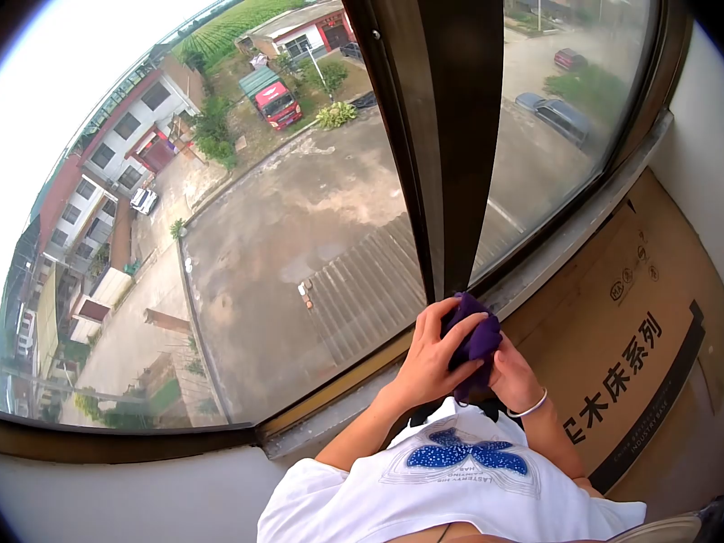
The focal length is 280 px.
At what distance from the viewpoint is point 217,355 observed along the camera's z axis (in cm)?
631.9

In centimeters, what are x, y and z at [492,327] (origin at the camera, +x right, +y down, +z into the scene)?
(16.2, 6.8, 31.5)

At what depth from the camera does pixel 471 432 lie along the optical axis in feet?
1.22

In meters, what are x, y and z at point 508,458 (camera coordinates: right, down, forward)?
(0.172, 0.215, 0.238)

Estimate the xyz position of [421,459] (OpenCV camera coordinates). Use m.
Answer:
(0.069, 0.216, 0.264)

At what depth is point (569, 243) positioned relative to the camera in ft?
2.51

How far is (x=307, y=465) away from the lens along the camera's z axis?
32.6 centimetres

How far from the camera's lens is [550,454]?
0.877 ft

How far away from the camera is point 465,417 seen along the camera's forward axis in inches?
16.24

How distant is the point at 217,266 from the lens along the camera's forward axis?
7098mm

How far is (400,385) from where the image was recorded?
33.9 cm

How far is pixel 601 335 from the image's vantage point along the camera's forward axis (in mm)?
1129

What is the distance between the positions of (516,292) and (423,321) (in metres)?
0.56
